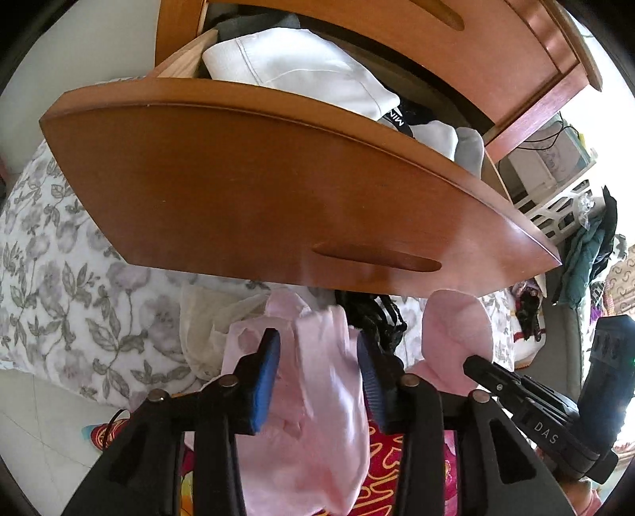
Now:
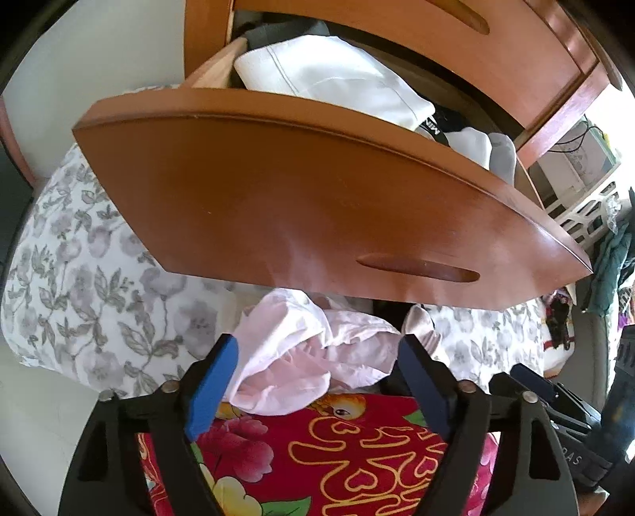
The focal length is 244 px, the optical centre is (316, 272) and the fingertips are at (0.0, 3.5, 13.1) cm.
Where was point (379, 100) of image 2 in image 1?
[343, 91]
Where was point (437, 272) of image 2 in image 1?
[398, 262]
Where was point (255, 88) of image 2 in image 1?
[219, 78]
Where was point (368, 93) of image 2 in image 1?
[333, 84]
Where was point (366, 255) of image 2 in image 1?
[322, 243]
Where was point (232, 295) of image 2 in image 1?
[194, 288]
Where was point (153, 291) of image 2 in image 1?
[118, 286]
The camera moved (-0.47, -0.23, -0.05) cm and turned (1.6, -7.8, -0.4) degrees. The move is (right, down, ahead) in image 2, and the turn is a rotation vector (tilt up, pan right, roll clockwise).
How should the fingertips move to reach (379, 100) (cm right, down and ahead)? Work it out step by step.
Same point in image 1: (343, 91)
Lens distortion: too large to triangulate
Estimated depth ≈ 14.9 cm
Right of the camera ≈ 4.8 cm
Down from the camera ≈ -13.3 cm
Offset = (right, down, depth) − fingertips = (4.8, -13.3, 14.9) − (0.0, 3.5, 13.1) = (4.8, -16.8, 1.8) cm
Between the fingers? no
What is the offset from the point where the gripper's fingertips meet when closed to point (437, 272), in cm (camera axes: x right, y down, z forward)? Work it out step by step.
Same point in image 1: (398, 262)
Lens distortion: small
With the camera's turn undone = (398, 262) rotated by (-1.6, 7.8, 0.4) degrees = (437, 269)
Parallax in y = 269 − 272 = -3 px, too small to triangulate
Estimated depth ≈ 15.0 cm
Right of the camera ≈ 8.2 cm
Down from the camera ≈ 0.0 cm
Offset = (right, down, depth) − fingertips = (8.2, 0.0, 15.0) − (0.0, 3.5, 13.1) = (8.2, -3.5, 1.9) cm
Between the fingers? no
